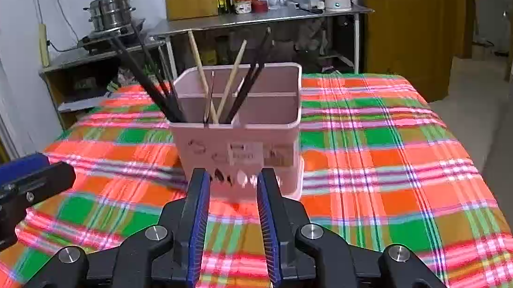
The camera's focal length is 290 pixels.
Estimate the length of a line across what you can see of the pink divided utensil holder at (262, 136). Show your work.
Physical size ≈ 13.9 cm
Edges: (172, 133), (299, 131)
Size in the image = √((299 − 172)² + (133 − 131)²) = 127 px
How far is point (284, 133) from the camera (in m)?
0.281
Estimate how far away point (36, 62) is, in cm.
128.0
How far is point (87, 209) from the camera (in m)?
0.343
